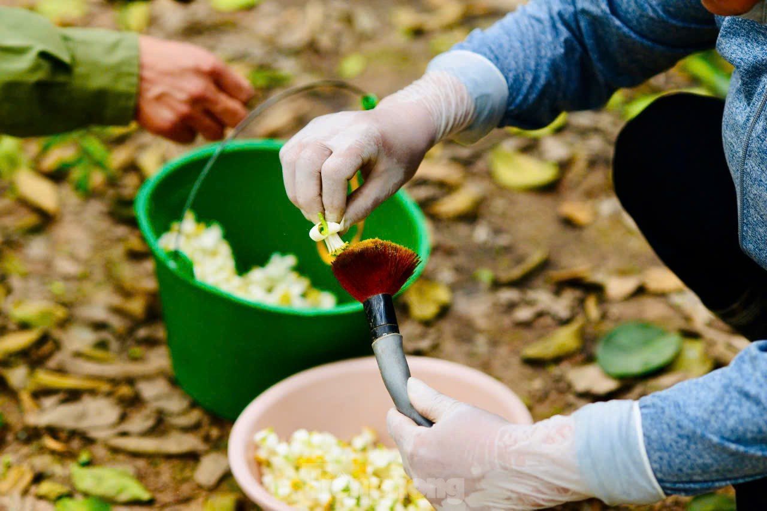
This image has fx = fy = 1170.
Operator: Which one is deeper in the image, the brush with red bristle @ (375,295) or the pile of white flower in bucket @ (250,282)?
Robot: My answer is the pile of white flower in bucket.
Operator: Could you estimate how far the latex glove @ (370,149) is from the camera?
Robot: Roughly 94.1 centimeters.
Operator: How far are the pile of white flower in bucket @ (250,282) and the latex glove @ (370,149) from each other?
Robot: The distance is about 29.7 centimeters.
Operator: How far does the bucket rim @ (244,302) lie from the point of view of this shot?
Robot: Maybe 102.1 centimeters.
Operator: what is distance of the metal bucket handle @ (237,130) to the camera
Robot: About 109.0 centimeters.
